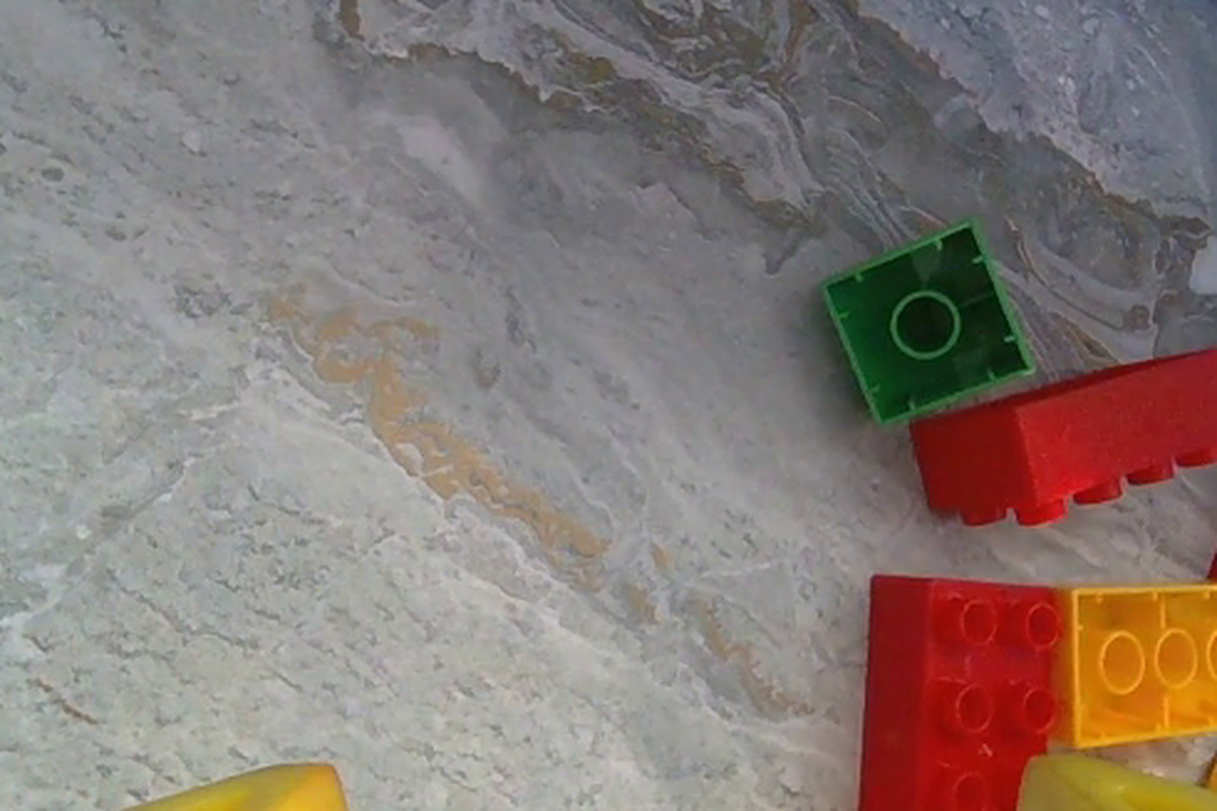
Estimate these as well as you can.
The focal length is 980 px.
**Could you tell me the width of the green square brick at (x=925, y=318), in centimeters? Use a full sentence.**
To grasp the green square brick at (x=925, y=318), the gripper must open about 3.1 centimeters.

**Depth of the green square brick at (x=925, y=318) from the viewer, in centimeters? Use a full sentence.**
The estimated depth of the green square brick at (x=925, y=318) from the camera is 19.3 centimeters.

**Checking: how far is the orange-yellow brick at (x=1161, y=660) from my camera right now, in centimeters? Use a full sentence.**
The camera is separated from the orange-yellow brick at (x=1161, y=660) by 21.1 centimeters.

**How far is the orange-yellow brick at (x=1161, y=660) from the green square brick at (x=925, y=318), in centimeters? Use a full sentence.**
The distance of the orange-yellow brick at (x=1161, y=660) from the green square brick at (x=925, y=318) is about 9.3 centimeters.

